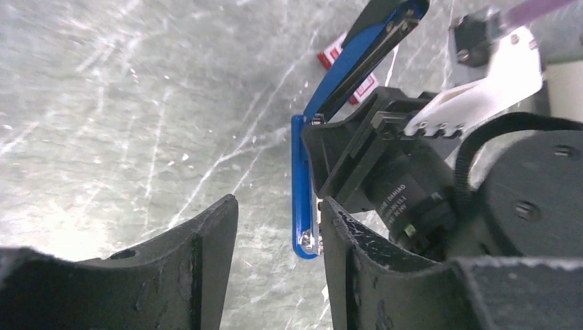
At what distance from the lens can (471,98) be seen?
6.26 inches

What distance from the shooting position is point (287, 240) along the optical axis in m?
0.314

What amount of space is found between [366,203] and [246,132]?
136 mm

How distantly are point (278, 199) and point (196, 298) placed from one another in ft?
0.737

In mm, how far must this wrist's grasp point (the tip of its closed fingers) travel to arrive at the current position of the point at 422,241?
87

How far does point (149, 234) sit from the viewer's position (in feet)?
0.850

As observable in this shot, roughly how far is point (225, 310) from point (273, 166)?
0.149 metres

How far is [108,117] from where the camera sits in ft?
0.796

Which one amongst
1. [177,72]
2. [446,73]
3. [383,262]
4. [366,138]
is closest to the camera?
[383,262]

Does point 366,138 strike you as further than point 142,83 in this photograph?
No

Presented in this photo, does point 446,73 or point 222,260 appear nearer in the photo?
point 222,260

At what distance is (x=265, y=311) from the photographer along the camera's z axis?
307 mm

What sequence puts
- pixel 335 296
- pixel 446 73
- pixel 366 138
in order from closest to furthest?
pixel 335 296 → pixel 366 138 → pixel 446 73

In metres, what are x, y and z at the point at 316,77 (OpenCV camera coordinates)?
(0.028, -0.096, 0.319)

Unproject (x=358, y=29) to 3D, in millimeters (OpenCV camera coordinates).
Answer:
(46, -93, 200)

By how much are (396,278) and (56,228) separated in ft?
0.904

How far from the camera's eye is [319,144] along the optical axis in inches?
9.75

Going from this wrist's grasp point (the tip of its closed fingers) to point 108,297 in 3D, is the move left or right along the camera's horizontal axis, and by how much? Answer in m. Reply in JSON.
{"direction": "left", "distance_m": 0.024}

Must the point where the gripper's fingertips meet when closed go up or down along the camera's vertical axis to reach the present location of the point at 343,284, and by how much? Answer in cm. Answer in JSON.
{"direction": "down", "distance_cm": 1.7}

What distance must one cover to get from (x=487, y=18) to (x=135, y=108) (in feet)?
0.830

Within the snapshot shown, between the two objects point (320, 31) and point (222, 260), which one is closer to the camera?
point (222, 260)

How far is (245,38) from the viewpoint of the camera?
11.27 inches

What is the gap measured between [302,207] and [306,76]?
13.8 centimetres

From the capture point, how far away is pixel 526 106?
47.7 centimetres

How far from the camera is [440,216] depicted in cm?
16.3

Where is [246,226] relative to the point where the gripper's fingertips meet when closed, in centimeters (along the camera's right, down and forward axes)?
(-3.8, 4.2, 14.6)

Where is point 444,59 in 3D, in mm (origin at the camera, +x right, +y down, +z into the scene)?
(208, -145, 398)
